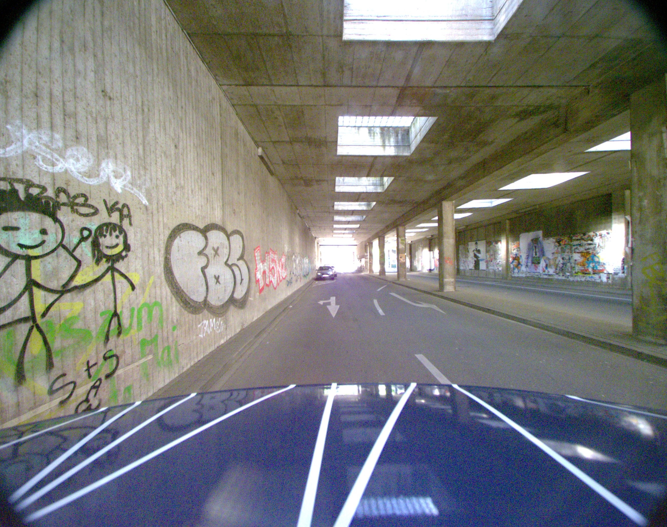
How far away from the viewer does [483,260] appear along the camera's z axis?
821 inches

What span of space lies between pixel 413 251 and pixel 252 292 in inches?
1413

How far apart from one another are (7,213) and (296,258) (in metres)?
12.3

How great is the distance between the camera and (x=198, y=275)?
3.73m

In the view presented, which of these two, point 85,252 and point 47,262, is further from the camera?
point 85,252

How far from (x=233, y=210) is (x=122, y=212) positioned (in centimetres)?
274

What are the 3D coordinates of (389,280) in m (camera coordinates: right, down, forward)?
(4.50, 1.17, 19.11)

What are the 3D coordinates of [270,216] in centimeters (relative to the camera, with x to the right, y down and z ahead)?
(-226, -176, 825)

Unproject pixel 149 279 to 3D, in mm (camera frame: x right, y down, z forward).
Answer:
(-2163, 156, 2733)

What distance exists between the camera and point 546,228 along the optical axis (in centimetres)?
1455

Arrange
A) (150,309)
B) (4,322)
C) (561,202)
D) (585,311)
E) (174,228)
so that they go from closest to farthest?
(4,322) < (150,309) < (174,228) < (585,311) < (561,202)

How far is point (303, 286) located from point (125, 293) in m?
14.1

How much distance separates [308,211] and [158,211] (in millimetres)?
12025

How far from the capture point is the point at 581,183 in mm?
10219

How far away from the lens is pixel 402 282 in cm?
1692

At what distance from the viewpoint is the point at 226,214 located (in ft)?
15.6

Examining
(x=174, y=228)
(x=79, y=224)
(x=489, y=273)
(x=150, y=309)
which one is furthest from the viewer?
(x=489, y=273)

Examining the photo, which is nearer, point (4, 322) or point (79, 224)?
point (4, 322)

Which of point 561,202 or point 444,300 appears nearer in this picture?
point 444,300

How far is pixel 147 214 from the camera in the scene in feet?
8.93

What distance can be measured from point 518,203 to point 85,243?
17798 millimetres

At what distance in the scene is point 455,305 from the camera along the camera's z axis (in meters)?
8.35

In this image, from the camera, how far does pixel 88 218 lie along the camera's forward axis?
2044 millimetres
